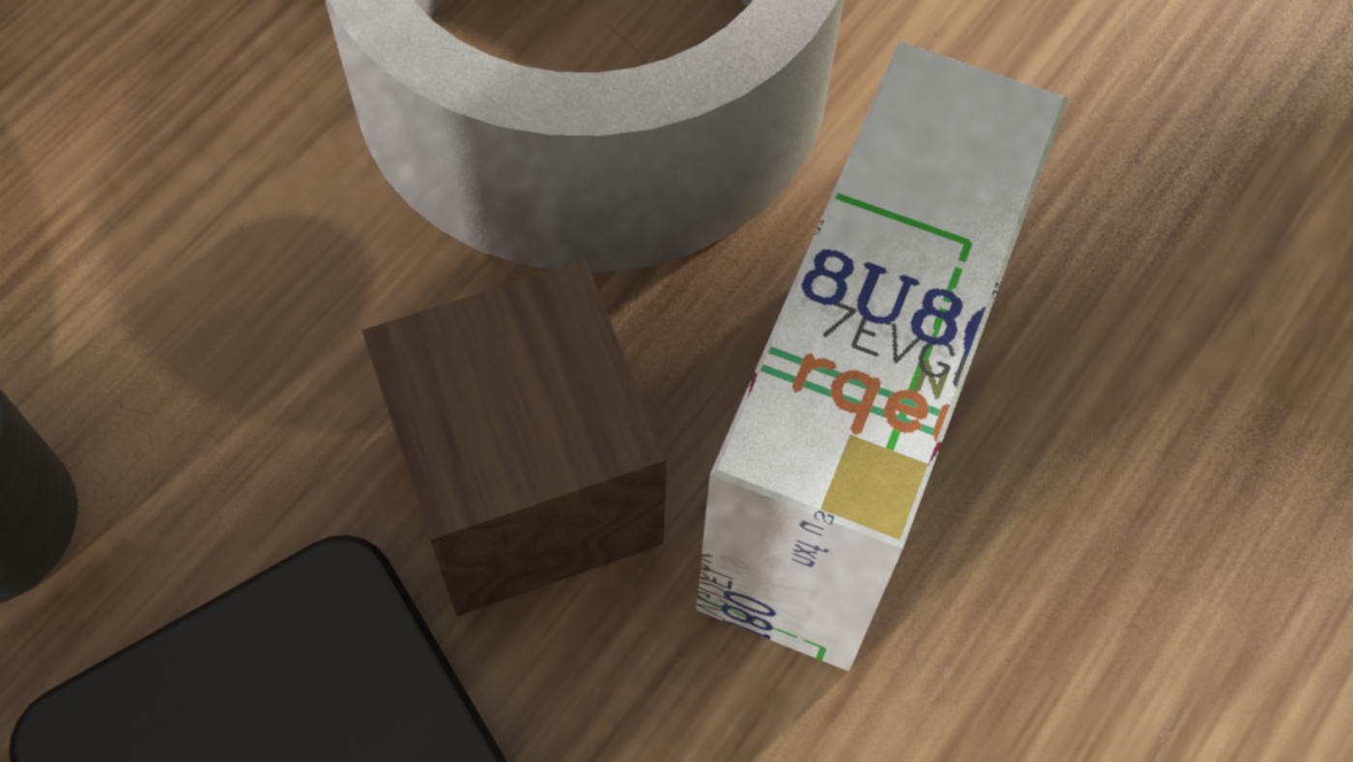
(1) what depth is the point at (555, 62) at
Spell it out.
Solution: Thirty-four centimetres
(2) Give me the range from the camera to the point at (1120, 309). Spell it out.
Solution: Thirty-two centimetres
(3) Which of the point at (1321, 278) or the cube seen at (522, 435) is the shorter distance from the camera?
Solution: The cube seen at (522, 435)
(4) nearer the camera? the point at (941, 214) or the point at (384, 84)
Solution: The point at (941, 214)
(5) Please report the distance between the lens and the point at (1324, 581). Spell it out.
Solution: Twenty-nine centimetres
